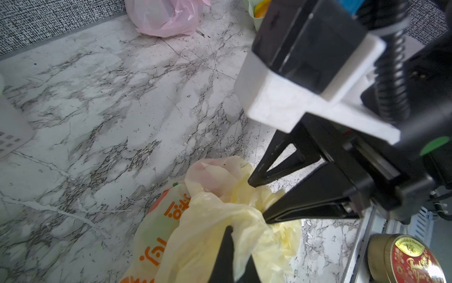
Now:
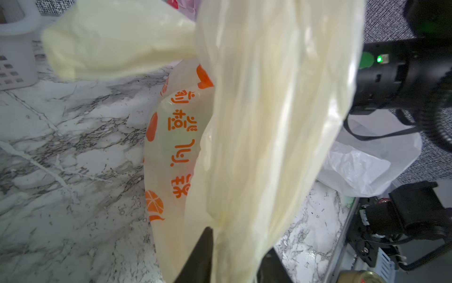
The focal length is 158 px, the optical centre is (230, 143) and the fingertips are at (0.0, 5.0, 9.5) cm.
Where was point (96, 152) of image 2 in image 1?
[109, 186]
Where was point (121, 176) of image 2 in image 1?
[138, 202]
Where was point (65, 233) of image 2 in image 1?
[107, 266]
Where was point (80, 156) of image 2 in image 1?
[97, 194]
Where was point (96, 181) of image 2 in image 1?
[118, 213]
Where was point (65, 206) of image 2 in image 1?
[100, 243]
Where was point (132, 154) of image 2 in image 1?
[141, 178]
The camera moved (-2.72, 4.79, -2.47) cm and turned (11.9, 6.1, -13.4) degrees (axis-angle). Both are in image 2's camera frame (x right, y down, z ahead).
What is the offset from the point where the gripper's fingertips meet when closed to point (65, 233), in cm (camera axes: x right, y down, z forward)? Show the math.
Same point in image 1: (107, 266)
Lens distortion: small, but non-square pixels can throw off triangulation
Depth by eye ≈ 18.3 cm
Right of the camera ≈ -19.3 cm
Down from the camera ≈ 9.7 cm
From the fingertips = (right, down, depth) - fingertips = (-19.3, 9.7, 18.3) - (0.0, 5.0, 9.5) = (-19.3, 4.7, 8.8) cm
Is that point where the fingertips would close? no
